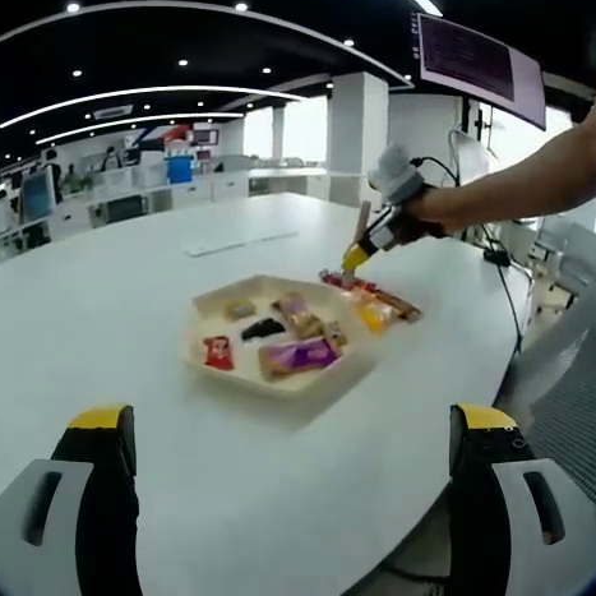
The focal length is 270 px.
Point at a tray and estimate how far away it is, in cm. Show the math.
Position in the image: (207, 322)
Opposite edges: (189, 325), (371, 349)
Apparent size = sqrt((371 - 189)^2 + (349 - 325)^2) = 184 px
True size ≈ 22.0 cm
Depth = focal length * true size / apparent size = 270 * 22.0 / 184 = 32.3 cm
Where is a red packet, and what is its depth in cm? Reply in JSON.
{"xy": [218, 346], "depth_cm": 28.3}
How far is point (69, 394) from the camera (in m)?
0.209
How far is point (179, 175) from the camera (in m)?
2.231
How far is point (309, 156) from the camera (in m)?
5.268
